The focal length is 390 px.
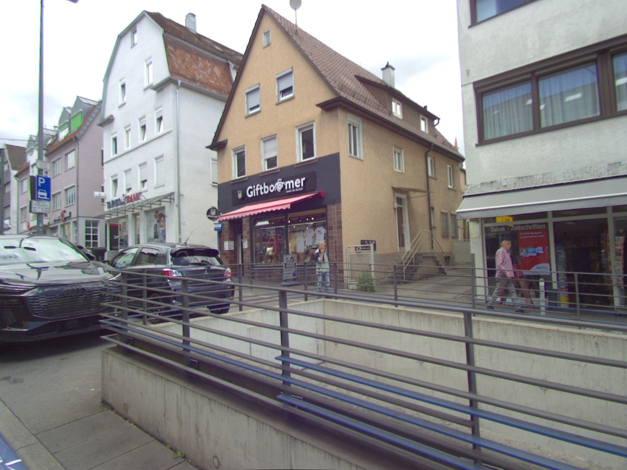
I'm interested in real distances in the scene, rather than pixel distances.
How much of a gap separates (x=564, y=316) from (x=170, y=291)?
27.6 ft

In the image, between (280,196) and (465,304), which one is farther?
(280,196)

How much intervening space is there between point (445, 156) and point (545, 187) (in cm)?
1345

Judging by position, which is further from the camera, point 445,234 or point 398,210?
point 445,234

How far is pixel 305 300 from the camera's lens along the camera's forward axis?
459 inches

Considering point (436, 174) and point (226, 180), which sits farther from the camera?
point (436, 174)

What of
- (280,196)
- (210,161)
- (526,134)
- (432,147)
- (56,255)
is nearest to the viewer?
(56,255)

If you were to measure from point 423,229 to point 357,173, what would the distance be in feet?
20.1

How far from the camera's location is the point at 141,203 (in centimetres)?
2232

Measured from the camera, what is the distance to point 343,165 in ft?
47.4

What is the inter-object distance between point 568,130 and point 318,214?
9.09 metres

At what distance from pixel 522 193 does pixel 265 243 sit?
1089cm

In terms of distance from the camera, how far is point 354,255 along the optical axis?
14.4m

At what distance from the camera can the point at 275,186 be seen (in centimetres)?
1608

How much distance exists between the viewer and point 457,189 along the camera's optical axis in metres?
23.5

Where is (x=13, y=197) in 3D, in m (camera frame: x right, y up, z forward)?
(-34.79, 4.24, 43.47)

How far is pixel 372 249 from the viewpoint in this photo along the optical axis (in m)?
15.4

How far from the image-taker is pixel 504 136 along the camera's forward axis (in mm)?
11185

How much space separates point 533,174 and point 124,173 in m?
23.6

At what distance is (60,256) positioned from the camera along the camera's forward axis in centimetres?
713

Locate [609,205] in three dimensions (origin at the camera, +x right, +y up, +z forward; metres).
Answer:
(5.78, 0.57, 7.97)

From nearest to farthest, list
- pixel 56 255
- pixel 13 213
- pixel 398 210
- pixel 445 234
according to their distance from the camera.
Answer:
pixel 56 255 < pixel 398 210 < pixel 445 234 < pixel 13 213

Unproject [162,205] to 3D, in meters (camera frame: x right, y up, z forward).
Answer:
(-8.69, 1.68, 22.04)
